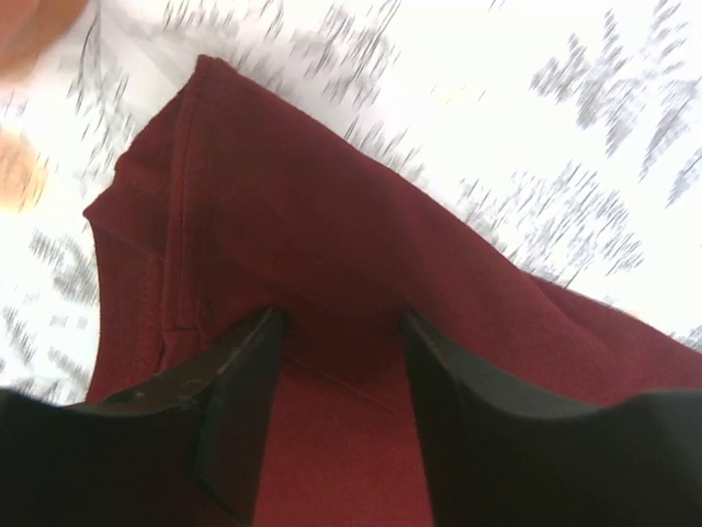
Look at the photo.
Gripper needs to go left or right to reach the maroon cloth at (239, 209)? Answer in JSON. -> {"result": "left"}
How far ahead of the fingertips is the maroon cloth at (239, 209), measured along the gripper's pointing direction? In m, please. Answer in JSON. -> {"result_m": 0.018}
